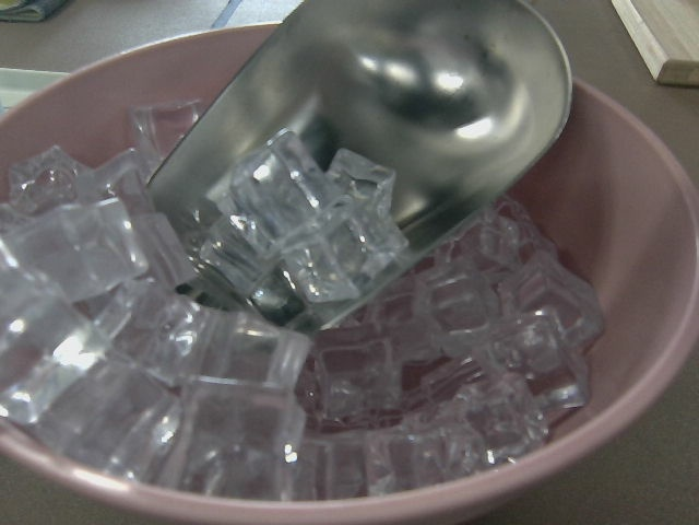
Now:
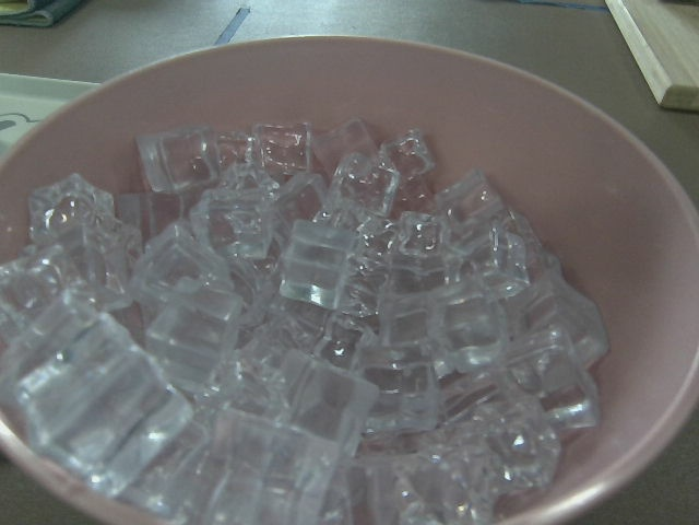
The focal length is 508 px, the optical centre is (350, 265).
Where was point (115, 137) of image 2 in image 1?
[106, 117]
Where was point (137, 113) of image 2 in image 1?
[128, 93]
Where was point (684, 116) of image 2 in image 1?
[681, 91]
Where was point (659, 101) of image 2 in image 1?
[655, 76]
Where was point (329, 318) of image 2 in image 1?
moved
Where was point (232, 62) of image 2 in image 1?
[222, 41]
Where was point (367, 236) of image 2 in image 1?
moved
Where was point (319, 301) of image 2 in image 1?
moved
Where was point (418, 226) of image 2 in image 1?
moved
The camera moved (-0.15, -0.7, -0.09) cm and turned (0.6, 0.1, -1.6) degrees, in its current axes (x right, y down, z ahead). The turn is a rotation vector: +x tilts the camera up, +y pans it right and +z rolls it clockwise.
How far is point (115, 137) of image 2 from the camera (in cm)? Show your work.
Same point in image 1: (106, 117)
Lens distortion: small
Corrected for the turn = (106, 117) rotated by (-0.6, -0.1, 1.6) degrees = (110, 116)
Parallax in y = 116 − 137 = -21 px
Pixels from centre = 116 − 265 = -149 px
Depth = (focal length × move down − pixels from centre × move ahead) / parallax = (508 × (-0.7) − (-149) × (-0.09)) / (-21) = (-355.6 − 13.41) / (-21) = -369.01 / (-21) = 17.6 cm
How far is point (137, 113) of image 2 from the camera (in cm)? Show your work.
Same point in image 1: (128, 93)
Lens distortion: small
Corrected for the turn = (128, 93) rotated by (-0.6, -0.1, 1.6) degrees = (133, 93)
Parallax in y = 93 − 113 = -20 px
Pixels from centre = 93 − 265 = -172 px
Depth = (focal length × move down − pixels from centre × move ahead) / parallax = (508 × (-0.7) − (-172) × (-0.09)) / (-20) = (-355.6 − 15.48) / (-20) = -371.08 / (-20) = 18.6 cm
